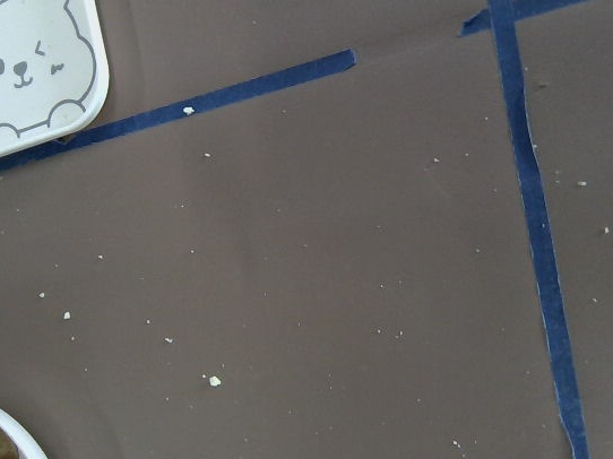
| pixel [400, 356] distance from viewpoint | 10.7 inches. |
| depth at pixel [219, 34] | 11.6 inches. |
| pixel [219, 34] distance from pixel [400, 356] | 8.0 inches. |
| camera distance difference pixel [152, 363] vs pixel [387, 447] | 1.9 inches. |
